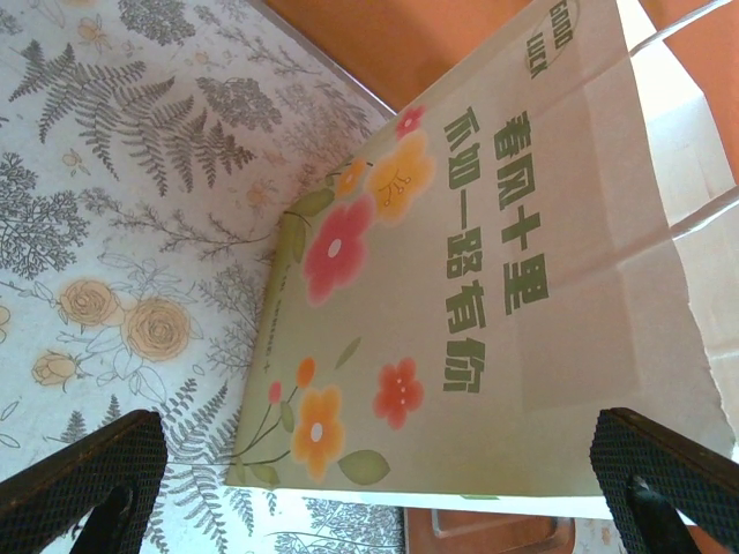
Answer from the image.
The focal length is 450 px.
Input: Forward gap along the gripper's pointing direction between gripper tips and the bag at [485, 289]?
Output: 7.9 cm
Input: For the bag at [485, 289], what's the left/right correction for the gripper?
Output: Right: 4.1 cm
